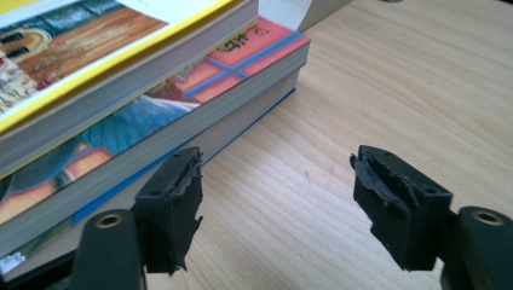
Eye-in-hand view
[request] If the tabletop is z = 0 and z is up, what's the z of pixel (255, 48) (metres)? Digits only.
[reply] 0.055
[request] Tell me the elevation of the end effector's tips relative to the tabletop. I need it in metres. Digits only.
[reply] 0.059
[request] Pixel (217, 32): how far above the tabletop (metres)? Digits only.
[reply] 0.062
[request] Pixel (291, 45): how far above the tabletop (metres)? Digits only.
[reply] 0.057
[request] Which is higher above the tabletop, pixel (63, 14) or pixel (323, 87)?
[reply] pixel (63, 14)
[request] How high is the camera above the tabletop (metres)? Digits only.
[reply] 0.155
